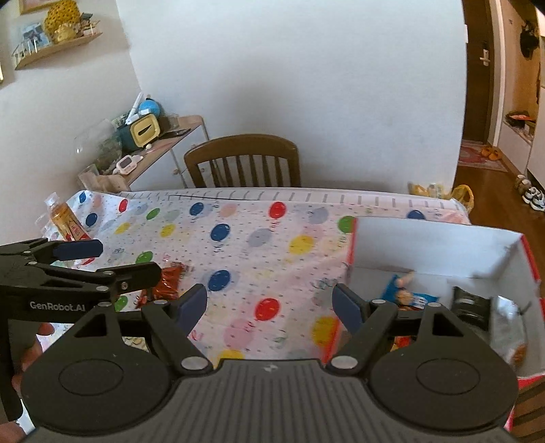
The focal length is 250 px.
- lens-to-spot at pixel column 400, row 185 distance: 116 centimetres
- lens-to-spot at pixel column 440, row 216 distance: 43 centimetres
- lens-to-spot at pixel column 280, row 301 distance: 38 centimetres
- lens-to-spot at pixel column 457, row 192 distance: 100 centimetres
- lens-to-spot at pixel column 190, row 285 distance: 43 centimetres
